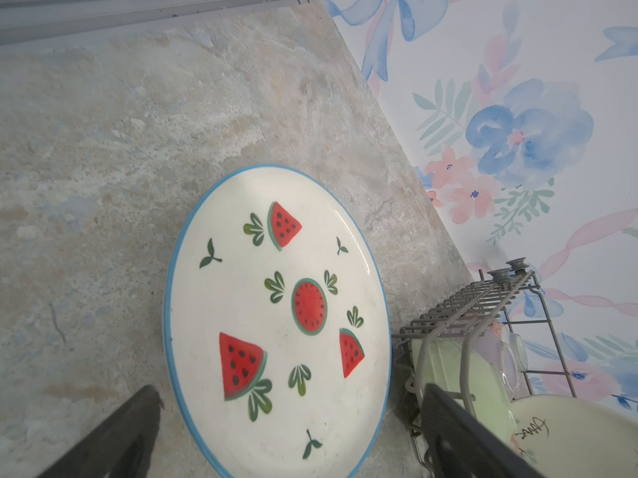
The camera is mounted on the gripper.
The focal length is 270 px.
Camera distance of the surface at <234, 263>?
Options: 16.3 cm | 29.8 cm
16.3 cm
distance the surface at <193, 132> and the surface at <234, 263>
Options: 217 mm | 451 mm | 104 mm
104 mm
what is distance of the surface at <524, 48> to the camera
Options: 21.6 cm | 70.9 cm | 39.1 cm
39.1 cm
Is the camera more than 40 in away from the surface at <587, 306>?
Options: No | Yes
No
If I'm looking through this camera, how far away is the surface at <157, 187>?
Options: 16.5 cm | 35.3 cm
16.5 cm
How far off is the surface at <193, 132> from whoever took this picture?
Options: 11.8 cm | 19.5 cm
19.5 cm
